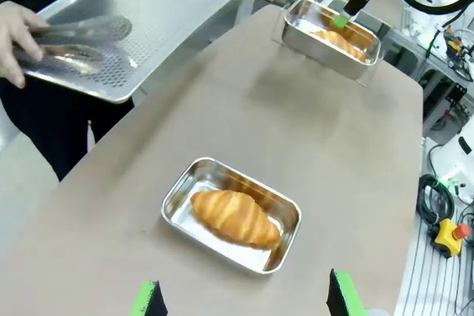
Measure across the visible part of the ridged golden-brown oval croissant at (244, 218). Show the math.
Real span ~ 12.8 cm
Endpoints: (193, 207), (275, 226)
Apparent span = sqrt((275 - 193)**2 + (226 - 207)**2) = 84 px
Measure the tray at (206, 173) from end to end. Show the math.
Real span ~ 19.2 cm
Endpoints: (174, 184), (290, 245)
Apparent span = sqrt((290 - 174)**2 + (245 - 184)**2) = 131 px
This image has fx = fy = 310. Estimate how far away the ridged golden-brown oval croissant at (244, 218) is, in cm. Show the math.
Depth = focal length * real span / apparent span = 310 * 12.8 / 84 = 47.2 cm
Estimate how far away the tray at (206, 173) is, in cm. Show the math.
Depth = focal length * real span / apparent span = 310 * 19.2 / 131 = 45.4 cm
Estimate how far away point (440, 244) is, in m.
0.687
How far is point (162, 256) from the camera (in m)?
0.429
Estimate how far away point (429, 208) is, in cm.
75.0
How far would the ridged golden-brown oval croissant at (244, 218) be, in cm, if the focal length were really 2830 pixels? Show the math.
Depth = focal length * real span / apparent span = 2830 * 12.8 / 84 = 431.2 cm
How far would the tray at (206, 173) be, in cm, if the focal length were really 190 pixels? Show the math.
Depth = focal length * real span / apparent span = 190 * 19.2 / 131 = 27.8 cm
